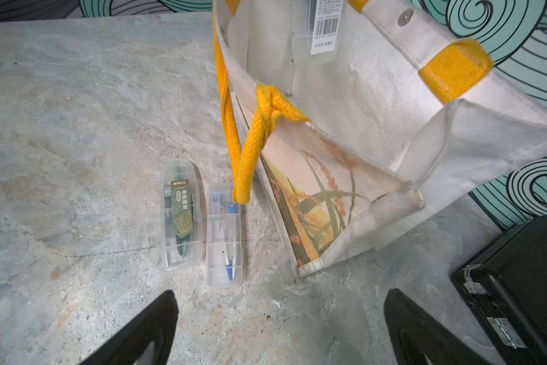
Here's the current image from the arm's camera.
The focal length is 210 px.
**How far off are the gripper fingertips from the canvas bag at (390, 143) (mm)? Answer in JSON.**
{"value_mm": 192}

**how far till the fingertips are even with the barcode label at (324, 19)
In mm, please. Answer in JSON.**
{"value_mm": 260}

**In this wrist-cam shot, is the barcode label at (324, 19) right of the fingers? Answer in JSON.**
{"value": true}

